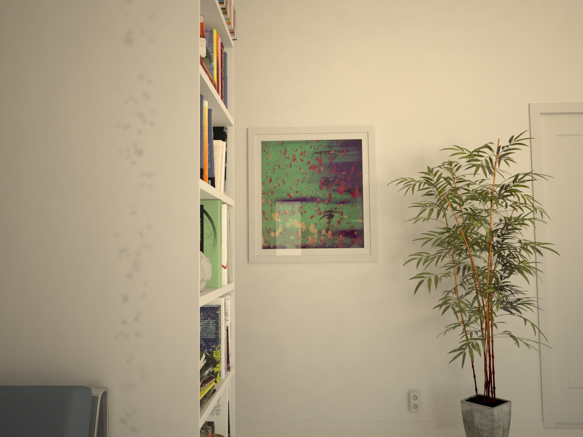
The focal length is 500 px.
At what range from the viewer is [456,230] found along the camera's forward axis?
2.74 metres

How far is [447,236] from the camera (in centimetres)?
298

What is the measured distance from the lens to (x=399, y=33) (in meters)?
3.30

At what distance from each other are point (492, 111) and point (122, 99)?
2.51 meters

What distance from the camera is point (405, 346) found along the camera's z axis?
3167mm

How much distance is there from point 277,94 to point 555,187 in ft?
6.17

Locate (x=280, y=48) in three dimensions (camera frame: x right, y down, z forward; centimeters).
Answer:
(-7, -109, 332)

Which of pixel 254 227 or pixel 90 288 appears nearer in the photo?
pixel 90 288

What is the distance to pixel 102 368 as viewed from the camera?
1.49 meters

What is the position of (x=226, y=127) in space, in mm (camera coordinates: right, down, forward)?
(-282, -380, 2202)

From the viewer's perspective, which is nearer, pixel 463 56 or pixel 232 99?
pixel 232 99

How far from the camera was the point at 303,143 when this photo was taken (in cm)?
326

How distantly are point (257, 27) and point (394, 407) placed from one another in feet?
8.52

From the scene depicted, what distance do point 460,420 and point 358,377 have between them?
0.67 meters

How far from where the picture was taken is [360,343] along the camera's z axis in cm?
318

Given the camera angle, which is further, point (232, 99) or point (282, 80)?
point (282, 80)

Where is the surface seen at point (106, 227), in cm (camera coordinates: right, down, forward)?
(-55, 4, 151)

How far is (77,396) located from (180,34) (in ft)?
3.50

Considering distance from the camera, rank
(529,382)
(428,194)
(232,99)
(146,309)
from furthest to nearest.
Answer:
(529,382)
(428,194)
(232,99)
(146,309)

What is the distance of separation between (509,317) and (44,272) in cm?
271

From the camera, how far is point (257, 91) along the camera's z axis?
3.31 m

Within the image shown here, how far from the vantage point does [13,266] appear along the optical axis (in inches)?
59.7

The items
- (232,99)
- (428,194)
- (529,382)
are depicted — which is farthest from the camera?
(529,382)
